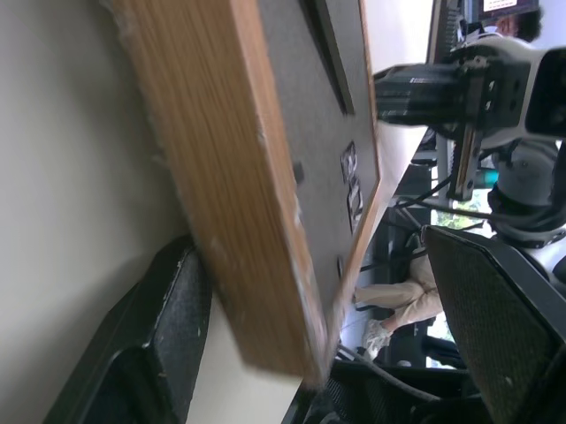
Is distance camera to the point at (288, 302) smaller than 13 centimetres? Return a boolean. True
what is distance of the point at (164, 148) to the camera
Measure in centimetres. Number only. 6.9
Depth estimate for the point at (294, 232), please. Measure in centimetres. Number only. 7.1
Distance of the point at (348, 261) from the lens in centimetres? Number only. 14.1
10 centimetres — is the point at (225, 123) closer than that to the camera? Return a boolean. True
